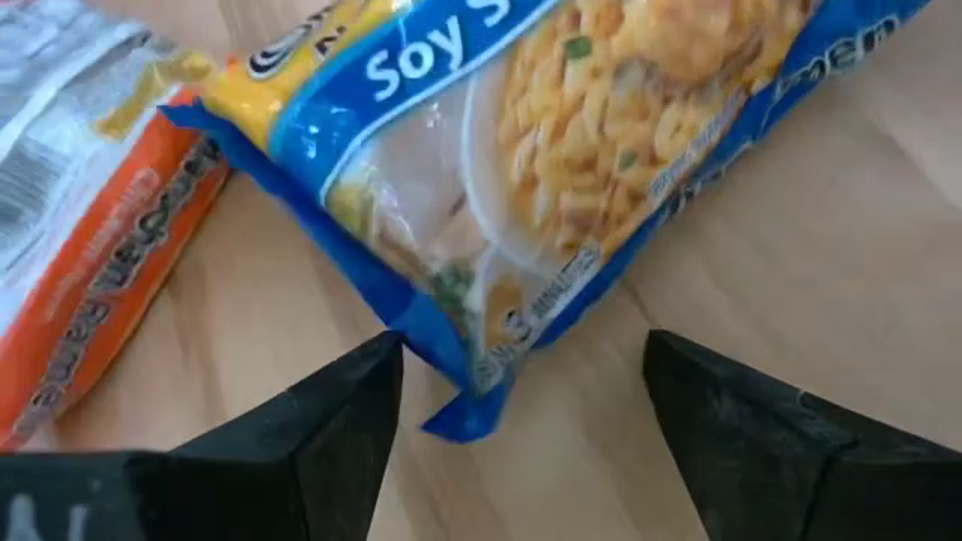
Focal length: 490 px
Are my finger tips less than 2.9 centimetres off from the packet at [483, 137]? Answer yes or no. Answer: no
